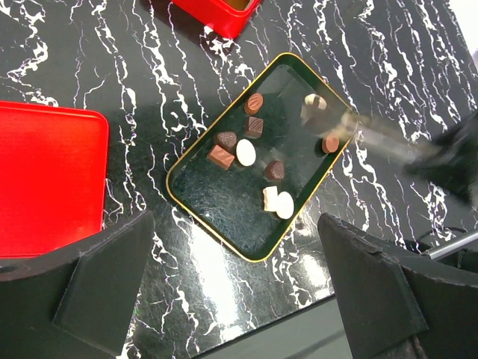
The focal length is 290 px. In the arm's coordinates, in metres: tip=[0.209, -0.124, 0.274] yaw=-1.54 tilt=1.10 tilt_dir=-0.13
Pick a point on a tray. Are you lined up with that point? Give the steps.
Tray: pixel (222, 198)
Where the gripper would land if lowered vertically: (178, 235)
Error right in the picture ~ 0.060 m
Error up in the picture ~ 0.054 m
Picture right, in the arm's axes = (cos(yaw), sin(yaw)) = (cos(-1.54), sin(-1.54)) = (0.031, -1.000)
Picture up, in the arm's axes = (-sin(yaw), cos(yaw)) = (1.000, 0.031)
Move = error right * picture right + error up * picture up = 0.060 * (0.031, -1.000) + 0.054 * (1.000, 0.031) = (0.056, -0.058) m
Target = tip + move = (0.209, -0.124) + (0.056, -0.058) = (0.265, -0.182) m
Distance to move = sqrt(0.056**2 + (-0.058)**2) = 0.081 m
Lined up (within 0.02 m)? 0.081 >= 0.02, so no
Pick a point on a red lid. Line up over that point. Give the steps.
Red lid: pixel (54, 147)
Where the gripper would land if lowered vertically: (178, 235)
Error right in the picture ~ -0.164 m
Error up in the picture ~ 0.105 m
Picture right, in the arm's axes = (cos(yaw), sin(yaw)) = (cos(-1.54), sin(-1.54)) = (0.031, -1.000)
Picture up, in the arm's axes = (-sin(yaw), cos(yaw)) = (1.000, 0.031)
Move = error right * picture right + error up * picture up = -0.164 * (0.031, -1.000) + 0.105 * (1.000, 0.031) = (0.100, 0.167) m
Target = tip + move = (0.209, -0.124) + (0.100, 0.167) = (0.309, 0.043) m
Distance to move = sqrt(0.100**2 + 0.167**2) = 0.195 m
Lined up before the move (within 0.02 m)? 0.195 >= 0.02, so no
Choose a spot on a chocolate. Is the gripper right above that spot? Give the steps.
Chocolate: pixel (219, 156)
Where the gripper would land if lowered vertically: (178, 235)
Error right in the picture ~ 0.049 m
Error up in the picture ~ 0.111 m
Picture right, in the arm's axes = (cos(yaw), sin(yaw)) = (cos(-1.54), sin(-1.54)) = (0.031, -1.000)
Picture up, in the arm's axes = (-sin(yaw), cos(yaw)) = (1.000, 0.031)
Move = error right * picture right + error up * picture up = 0.049 * (0.031, -1.000) + 0.111 * (1.000, 0.031) = (0.113, -0.046) m
Target = tip + move = (0.209, -0.124) + (0.113, -0.046) = (0.322, -0.170) m
Distance to move = sqrt(0.113**2 + (-0.046)**2) = 0.122 m
Lined up (within 0.02 m)? 0.122 >= 0.02, so no
